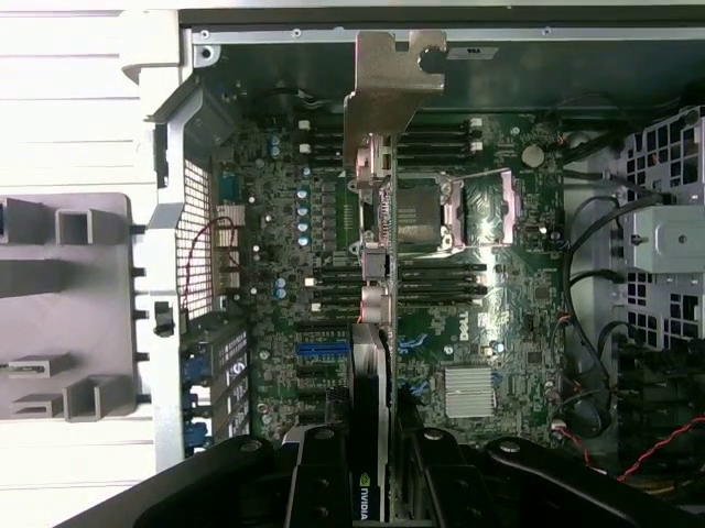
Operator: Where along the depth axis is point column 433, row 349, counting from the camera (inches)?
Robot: 15.3
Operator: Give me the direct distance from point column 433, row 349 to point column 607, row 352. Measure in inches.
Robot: 6.4
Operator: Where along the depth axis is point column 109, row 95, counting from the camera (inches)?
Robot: 15.7
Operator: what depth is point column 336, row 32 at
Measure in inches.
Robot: 9.2
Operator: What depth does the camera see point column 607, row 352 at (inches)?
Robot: 15.5
